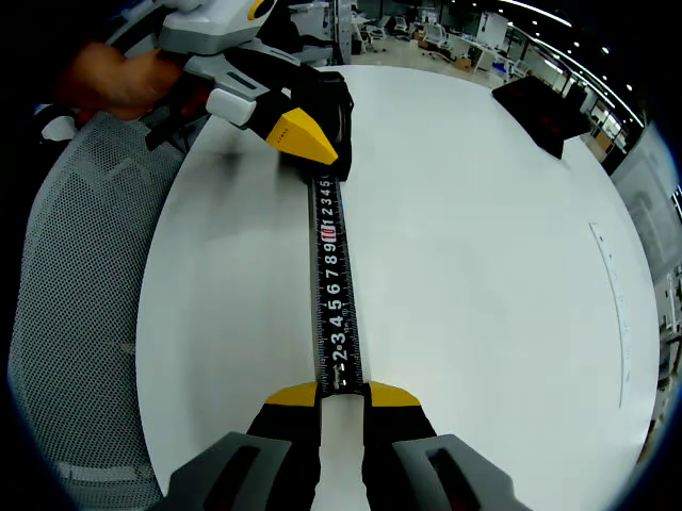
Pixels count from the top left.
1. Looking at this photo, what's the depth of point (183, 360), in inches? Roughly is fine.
Point (183, 360) sits 5 in from the camera.
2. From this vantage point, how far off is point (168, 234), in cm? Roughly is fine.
Point (168, 234) appears at a camera distance of 17 cm.
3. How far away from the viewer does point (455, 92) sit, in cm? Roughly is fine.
Point (455, 92) lies at roughly 29 cm from the camera.
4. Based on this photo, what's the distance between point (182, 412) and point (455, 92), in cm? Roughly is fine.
Between point (182, 412) and point (455, 92), the distance is 59 cm.
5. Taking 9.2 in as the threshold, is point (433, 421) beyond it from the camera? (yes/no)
no
